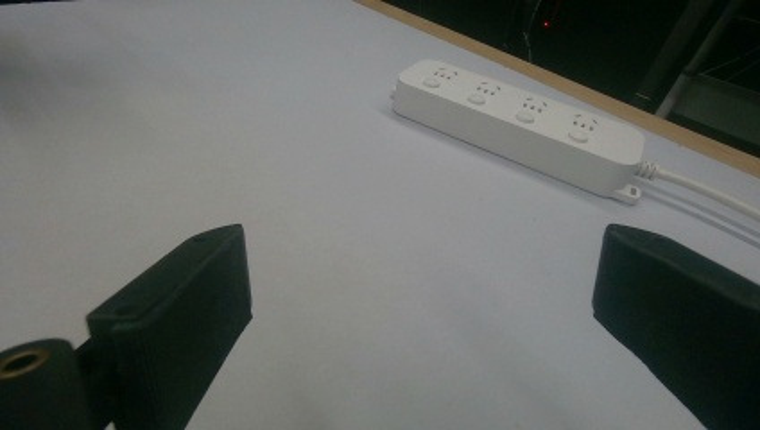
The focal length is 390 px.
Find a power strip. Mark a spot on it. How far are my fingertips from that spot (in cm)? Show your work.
Where the fingertips would meet: at (410, 237), depth ≈ 11.2 cm
Power strip: at (585, 147), depth ≈ 28.1 cm
Ahead = object depth - fingertip depth = 28.1 - 11.2 = 16.9 cm
Right of the fingertips ≈ 14.0 cm
Down from the fingertips ≈ -5.5 cm
Straight-line distance = √(ahead² + right² + down²) = √(16.9² + 14.0² + (-5.5)²) = 22.6 cm
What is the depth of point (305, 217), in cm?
24.2
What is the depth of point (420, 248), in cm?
23.5
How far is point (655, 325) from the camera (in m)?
0.078
